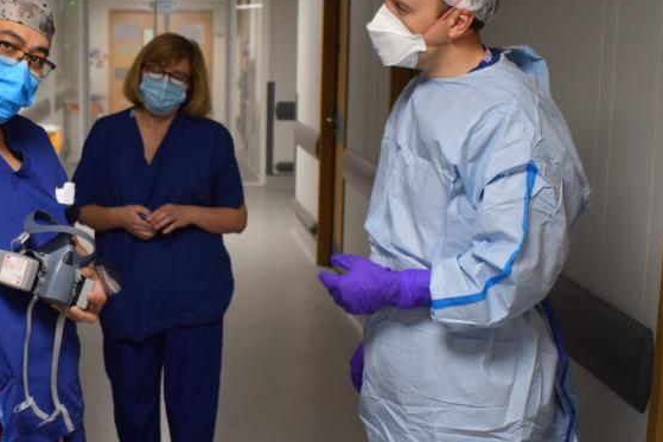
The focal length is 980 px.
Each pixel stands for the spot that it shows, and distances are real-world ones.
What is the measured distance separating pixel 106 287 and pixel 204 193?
91 centimetres

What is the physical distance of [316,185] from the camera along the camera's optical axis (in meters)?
7.55

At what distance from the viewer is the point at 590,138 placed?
257 centimetres

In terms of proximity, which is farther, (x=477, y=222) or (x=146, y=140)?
(x=146, y=140)

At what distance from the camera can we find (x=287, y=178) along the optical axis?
1016 cm

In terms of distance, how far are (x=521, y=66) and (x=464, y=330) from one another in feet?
1.86

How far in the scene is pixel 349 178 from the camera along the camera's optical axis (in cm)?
575

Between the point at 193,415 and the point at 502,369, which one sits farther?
the point at 193,415

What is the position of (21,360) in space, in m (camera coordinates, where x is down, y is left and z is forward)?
(0.24, 0.52, 1.60)

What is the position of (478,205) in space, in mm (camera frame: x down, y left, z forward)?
(-25, -241, 1694)

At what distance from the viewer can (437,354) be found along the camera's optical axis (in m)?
1.77

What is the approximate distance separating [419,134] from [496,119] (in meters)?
0.17

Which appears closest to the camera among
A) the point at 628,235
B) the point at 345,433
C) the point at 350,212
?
the point at 628,235

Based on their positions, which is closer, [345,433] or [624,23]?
[624,23]

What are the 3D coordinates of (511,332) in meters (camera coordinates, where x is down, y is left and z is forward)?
(0.20, -0.31, 1.80)

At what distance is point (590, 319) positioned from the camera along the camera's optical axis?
8.13ft

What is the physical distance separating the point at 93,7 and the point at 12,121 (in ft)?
37.2

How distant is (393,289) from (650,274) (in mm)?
798

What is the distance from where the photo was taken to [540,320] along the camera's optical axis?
1.88 meters

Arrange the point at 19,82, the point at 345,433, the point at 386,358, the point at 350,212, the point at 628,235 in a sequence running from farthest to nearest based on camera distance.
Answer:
the point at 350,212 → the point at 345,433 → the point at 628,235 → the point at 386,358 → the point at 19,82

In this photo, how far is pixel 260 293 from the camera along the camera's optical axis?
5.78 meters

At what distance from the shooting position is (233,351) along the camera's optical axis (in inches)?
183

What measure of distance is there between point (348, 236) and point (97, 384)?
2.40m
